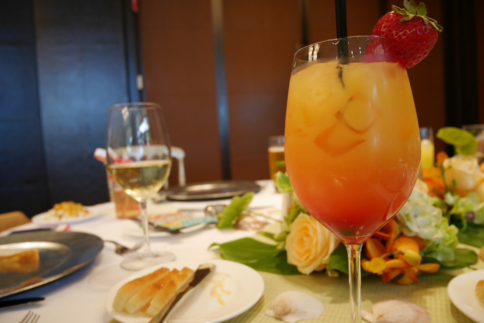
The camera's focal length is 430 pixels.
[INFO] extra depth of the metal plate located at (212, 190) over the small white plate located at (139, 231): 15.4 inches.
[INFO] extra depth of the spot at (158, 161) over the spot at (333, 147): 10.2 inches.
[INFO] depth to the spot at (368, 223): 16.9 inches.
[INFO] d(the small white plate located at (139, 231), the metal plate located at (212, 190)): 16.1 inches.
